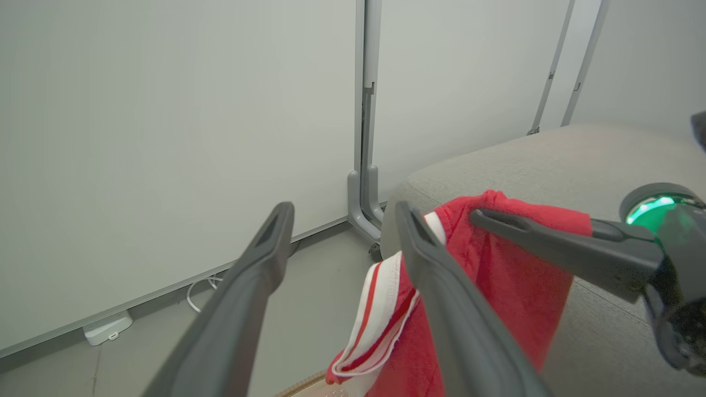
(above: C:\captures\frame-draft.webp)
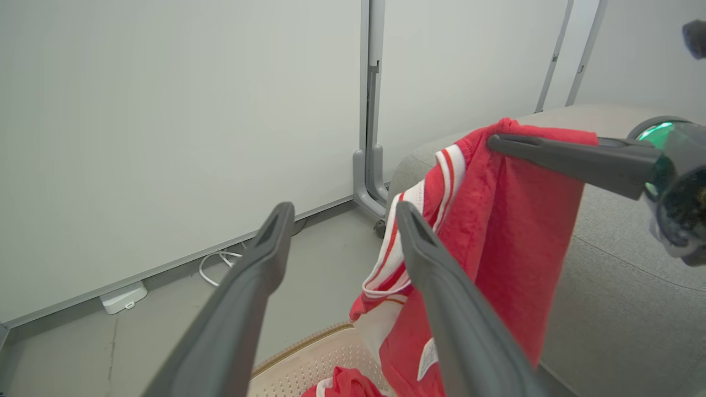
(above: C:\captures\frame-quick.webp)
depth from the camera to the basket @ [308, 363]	43.6 centimeters
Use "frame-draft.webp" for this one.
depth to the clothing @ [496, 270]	15.5 centimeters
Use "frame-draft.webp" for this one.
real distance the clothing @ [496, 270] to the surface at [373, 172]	75.0 centimeters
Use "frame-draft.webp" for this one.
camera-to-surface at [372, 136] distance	83.6 centimeters
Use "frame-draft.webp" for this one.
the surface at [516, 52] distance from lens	105.7 centimeters
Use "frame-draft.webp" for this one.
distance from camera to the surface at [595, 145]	67.0 centimeters
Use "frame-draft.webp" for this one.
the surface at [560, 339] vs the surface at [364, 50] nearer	The surface at [560, 339]
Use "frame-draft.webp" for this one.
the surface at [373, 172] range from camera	89.8 centimeters
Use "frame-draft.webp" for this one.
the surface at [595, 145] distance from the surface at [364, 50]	64.3 centimeters
